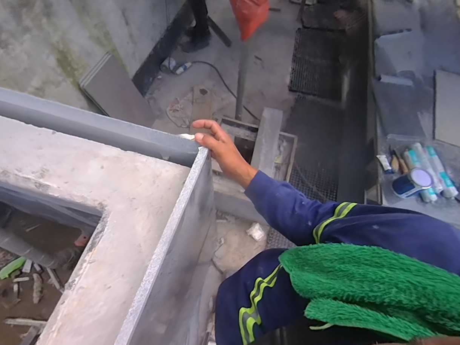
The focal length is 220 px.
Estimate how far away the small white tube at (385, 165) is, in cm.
112.8
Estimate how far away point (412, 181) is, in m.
0.964
